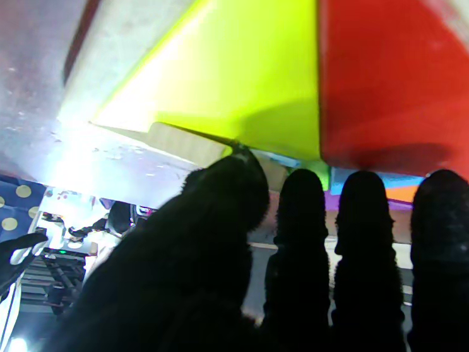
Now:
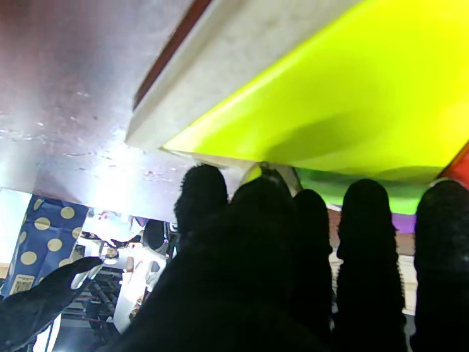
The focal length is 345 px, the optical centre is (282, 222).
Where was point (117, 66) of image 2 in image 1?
[40, 47]
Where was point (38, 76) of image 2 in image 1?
out of view
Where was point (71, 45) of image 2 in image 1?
out of view
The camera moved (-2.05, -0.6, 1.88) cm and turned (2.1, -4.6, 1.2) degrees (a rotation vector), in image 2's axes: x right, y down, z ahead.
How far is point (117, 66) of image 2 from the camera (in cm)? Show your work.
Match in image 1: (40, 47)
Lens distortion: small
Corrected for the turn = (40, 47) rotated by (-2.1, 4.6, -1.2) degrees = (80, 75)
Disparity in x = 80 - 117 = -37 px
Pixels from centre = 80 - 282 = -202 px
Depth = (focal length * move right - pixels from centre * move ahead) / disparity = (345 * (-2.05) - (-202) * 1.88) / (-37) = (-707.25 - (-379.76)) / (-37) = -327.49 / (-37) = 8.9 cm
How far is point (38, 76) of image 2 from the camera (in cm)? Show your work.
Match in image 1: out of view, so can't triangulate
Estimated depth ≈ 9.3 cm
